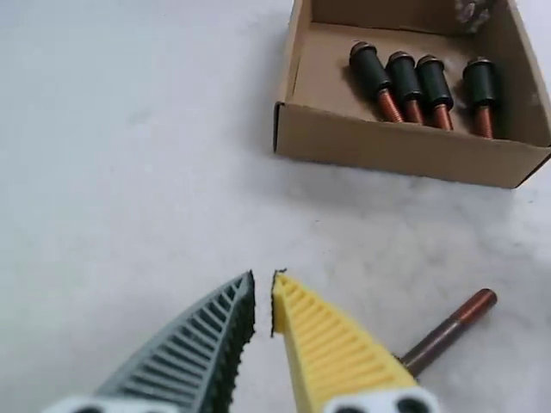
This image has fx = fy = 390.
> Checking: how far is the bolt at [450, 329] from my camera right now?
[a] 3.8 inches [b] 16.1 inches [c] 7.8 inches
c
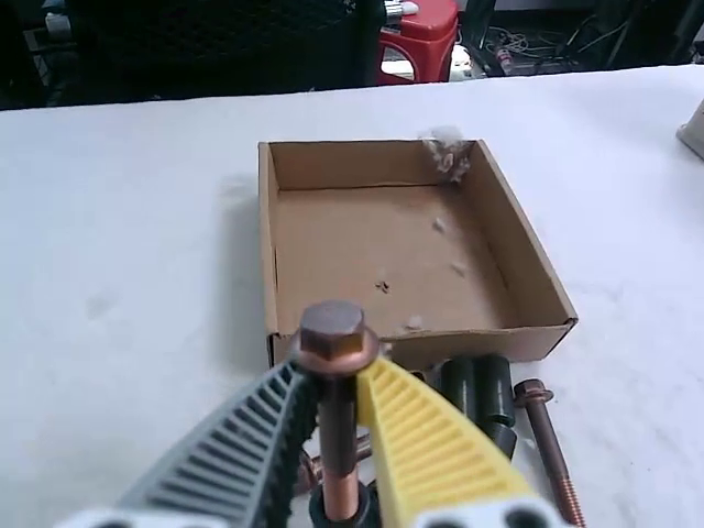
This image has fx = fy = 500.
> Checking: how far is pixel [377, 405] from my camera right now?
[a] 2.6 inches [b] 6.3 inches [c] 1.7 inches [d] 4.1 inches
d
